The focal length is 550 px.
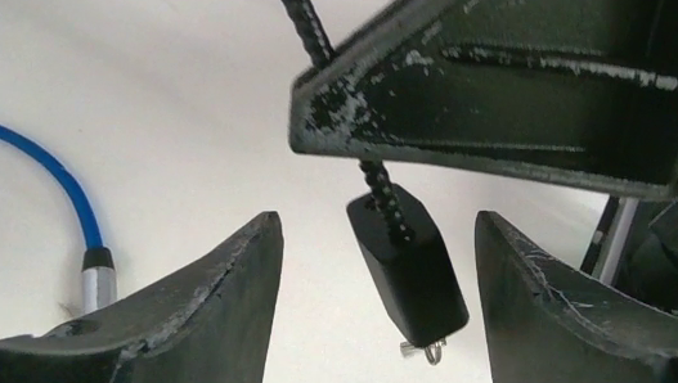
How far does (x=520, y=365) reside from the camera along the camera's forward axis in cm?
10.0

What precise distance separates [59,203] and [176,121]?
0.124 meters

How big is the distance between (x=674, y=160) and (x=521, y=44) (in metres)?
0.038

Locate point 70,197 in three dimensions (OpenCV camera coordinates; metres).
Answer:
(-0.227, 0.004, 0.490)

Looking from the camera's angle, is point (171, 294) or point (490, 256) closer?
point (171, 294)

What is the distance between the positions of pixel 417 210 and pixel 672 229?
318 mm

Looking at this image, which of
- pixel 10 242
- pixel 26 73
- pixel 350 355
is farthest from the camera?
pixel 26 73

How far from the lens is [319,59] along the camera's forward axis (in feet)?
0.368

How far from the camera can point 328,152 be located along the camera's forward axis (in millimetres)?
114

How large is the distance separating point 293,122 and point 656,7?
0.077m

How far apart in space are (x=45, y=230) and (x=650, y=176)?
1.573 feet

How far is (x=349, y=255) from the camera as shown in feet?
1.557

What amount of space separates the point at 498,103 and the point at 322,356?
0.351 m

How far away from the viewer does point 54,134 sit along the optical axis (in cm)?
53.2

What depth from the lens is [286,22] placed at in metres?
0.631

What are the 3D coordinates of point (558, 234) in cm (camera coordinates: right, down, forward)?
(20.1, 3.9, 49.1)

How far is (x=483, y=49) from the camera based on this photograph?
106 millimetres

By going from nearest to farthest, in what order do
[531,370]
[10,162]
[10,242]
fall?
[531,370]
[10,242]
[10,162]

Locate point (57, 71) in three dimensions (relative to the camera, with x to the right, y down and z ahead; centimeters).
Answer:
(-28.3, -12.2, 57.5)

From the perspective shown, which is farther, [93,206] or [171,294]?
[93,206]

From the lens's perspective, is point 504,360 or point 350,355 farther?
point 350,355

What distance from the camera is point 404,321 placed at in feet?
0.468

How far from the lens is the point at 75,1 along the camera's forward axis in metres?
0.635
